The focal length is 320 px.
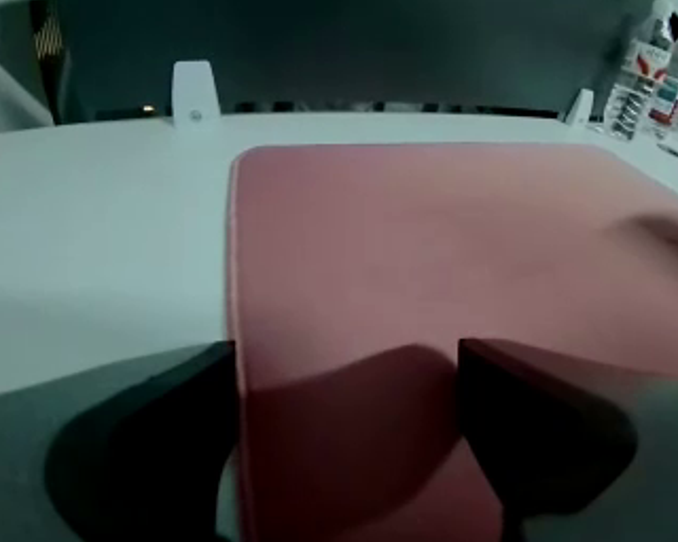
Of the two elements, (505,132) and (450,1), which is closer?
(450,1)

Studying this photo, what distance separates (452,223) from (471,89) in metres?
0.241

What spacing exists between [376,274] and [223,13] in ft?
0.804

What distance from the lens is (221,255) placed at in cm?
15.5

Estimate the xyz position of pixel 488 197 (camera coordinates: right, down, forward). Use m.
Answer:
(0.107, -0.049, 0.211)

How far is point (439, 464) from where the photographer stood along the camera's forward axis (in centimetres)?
9.1

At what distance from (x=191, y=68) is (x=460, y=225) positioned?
0.836 ft

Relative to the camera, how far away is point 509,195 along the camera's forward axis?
0.215 metres

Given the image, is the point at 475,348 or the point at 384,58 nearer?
the point at 475,348

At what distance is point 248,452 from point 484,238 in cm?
15.9

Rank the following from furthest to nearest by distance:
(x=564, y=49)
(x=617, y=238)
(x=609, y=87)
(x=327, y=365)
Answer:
(x=609, y=87), (x=564, y=49), (x=617, y=238), (x=327, y=365)

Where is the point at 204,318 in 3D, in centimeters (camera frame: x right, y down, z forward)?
(-5.5, 2.1, 13.0)

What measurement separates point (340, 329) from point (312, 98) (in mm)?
246

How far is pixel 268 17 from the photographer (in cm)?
21.3

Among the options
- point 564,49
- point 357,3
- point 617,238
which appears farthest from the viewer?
point 564,49

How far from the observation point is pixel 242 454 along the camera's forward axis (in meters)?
0.092

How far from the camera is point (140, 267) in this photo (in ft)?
0.474

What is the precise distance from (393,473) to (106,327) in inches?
4.66

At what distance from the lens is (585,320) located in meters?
0.138

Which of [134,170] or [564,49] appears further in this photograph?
[564,49]

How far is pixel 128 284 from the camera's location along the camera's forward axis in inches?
5.38

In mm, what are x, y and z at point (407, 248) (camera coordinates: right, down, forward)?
(37, -11, 169)

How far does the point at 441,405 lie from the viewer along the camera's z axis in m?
0.105
